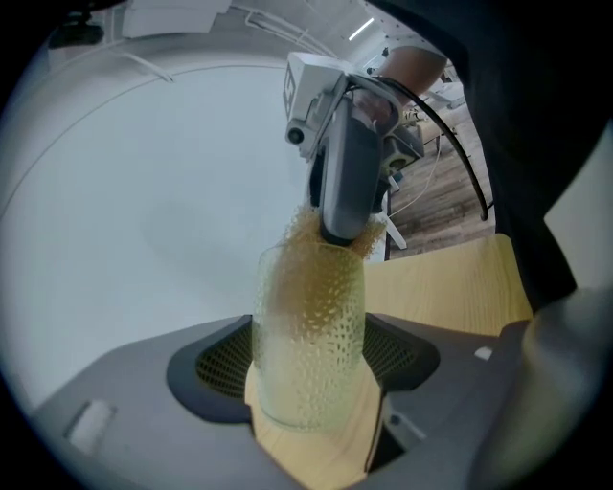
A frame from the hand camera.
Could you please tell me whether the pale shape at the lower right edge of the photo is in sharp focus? No, the pale shape at the lower right edge is blurry.
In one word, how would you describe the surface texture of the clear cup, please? Dimpled
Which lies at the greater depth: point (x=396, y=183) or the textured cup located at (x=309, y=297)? Point (x=396, y=183).
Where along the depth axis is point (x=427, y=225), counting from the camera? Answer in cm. Approx. 106.7 cm.
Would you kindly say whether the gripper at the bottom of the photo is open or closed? Closed around the cup
